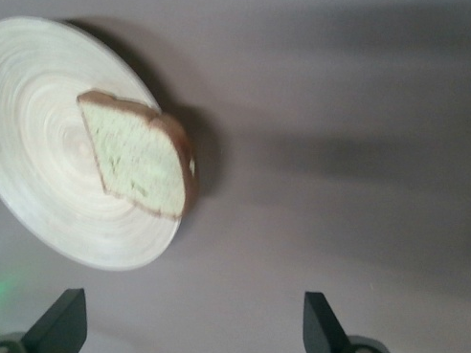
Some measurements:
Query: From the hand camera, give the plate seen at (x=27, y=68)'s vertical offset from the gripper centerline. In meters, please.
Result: Up 0.136 m.
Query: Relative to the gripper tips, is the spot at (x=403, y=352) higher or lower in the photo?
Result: Lower.
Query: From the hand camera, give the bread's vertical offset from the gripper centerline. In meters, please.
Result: Up 0.054 m.
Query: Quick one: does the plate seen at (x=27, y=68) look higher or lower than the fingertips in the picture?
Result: Higher.
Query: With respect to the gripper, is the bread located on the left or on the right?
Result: Left.
